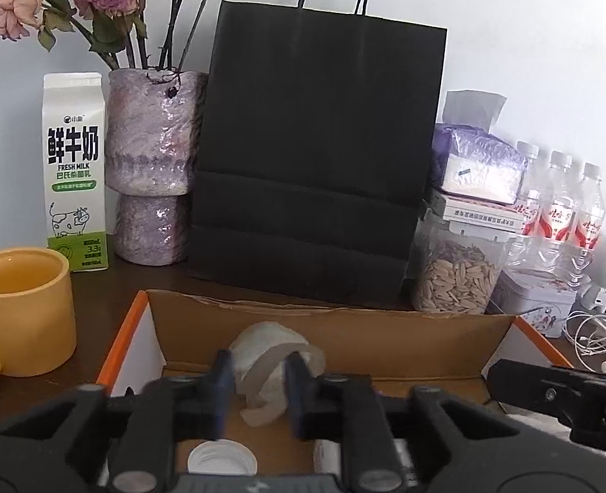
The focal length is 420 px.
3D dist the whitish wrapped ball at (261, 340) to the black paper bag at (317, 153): 23.3 cm
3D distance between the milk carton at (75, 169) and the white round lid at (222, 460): 34.5 cm
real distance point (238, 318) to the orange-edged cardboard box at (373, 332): 10.8 cm
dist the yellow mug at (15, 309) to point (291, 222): 30.1 cm
